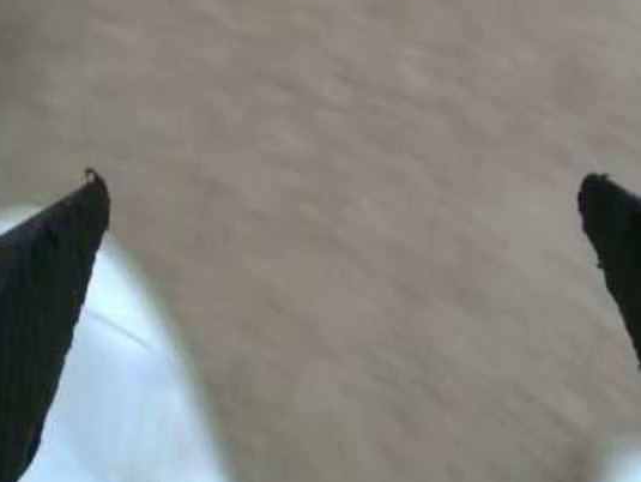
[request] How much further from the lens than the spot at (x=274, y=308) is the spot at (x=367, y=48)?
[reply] The spot at (x=367, y=48) is 0.103 m farther back.
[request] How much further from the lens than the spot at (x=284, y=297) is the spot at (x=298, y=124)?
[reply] The spot at (x=298, y=124) is 0.056 m farther back.
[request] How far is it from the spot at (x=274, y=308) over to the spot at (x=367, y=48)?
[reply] approx 0.173 m
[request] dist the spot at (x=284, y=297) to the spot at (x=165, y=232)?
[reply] My estimate is 0.070 m.
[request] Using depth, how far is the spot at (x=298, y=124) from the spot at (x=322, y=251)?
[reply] Somewhere around 0.072 m.
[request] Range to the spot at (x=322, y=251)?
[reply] I'd estimate 0.327 m.
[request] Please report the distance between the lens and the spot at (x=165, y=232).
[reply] 0.314 m from the camera.
